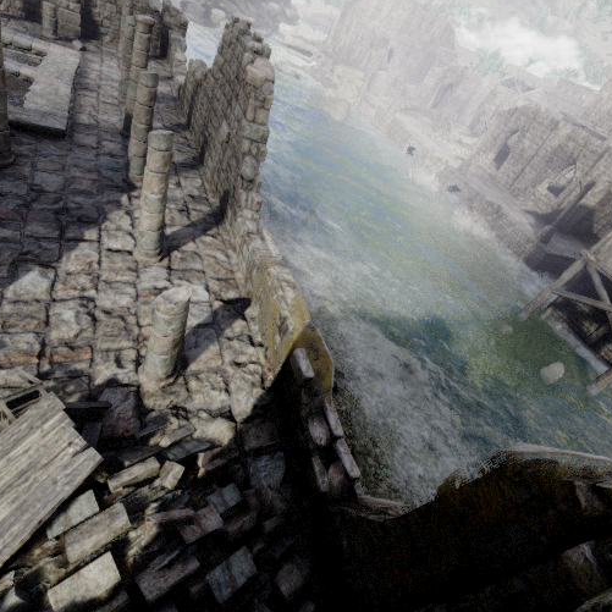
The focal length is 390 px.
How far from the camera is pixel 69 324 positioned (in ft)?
25.2

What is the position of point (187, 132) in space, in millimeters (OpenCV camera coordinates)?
(-5090, -7455, 16145)

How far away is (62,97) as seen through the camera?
13.8 metres

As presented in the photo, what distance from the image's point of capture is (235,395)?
26.1 feet

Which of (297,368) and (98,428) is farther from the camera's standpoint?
(297,368)

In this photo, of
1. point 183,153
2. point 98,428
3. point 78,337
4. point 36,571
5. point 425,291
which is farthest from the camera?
point 425,291

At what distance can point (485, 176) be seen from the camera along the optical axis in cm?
3664

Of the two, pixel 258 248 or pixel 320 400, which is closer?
pixel 320 400

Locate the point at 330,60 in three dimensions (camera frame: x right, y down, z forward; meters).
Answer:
(4.32, -43.76, 67.00)

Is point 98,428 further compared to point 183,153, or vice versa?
point 183,153

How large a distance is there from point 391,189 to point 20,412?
29.3 metres

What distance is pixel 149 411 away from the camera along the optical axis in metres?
7.08

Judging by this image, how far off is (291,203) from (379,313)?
902 cm

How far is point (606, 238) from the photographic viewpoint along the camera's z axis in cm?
1883

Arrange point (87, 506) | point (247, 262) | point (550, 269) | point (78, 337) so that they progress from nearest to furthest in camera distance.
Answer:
point (87, 506) < point (78, 337) < point (247, 262) < point (550, 269)

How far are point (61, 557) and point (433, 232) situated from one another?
26619 millimetres

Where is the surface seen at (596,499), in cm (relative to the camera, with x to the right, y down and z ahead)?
(232, 153, 331)

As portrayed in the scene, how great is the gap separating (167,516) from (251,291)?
5.73 metres

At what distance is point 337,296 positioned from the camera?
1725 centimetres

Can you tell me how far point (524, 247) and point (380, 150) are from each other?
55.2 ft

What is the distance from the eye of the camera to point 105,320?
26.4 feet

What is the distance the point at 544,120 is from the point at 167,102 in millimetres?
31508

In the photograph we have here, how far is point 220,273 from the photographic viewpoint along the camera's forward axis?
34.2ft
